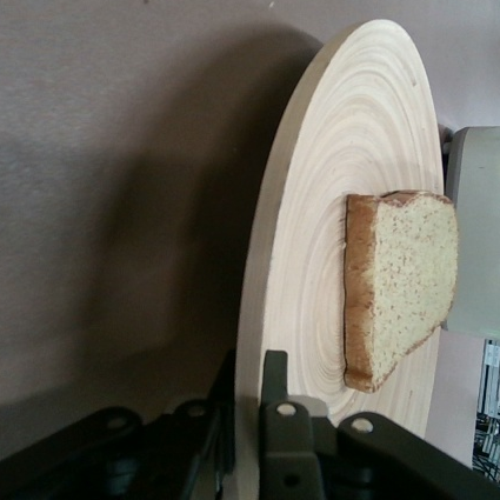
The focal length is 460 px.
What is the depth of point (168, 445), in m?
0.104
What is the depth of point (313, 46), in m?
0.244
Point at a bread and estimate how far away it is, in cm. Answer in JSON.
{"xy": [400, 253], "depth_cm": 26.9}
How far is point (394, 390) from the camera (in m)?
0.312
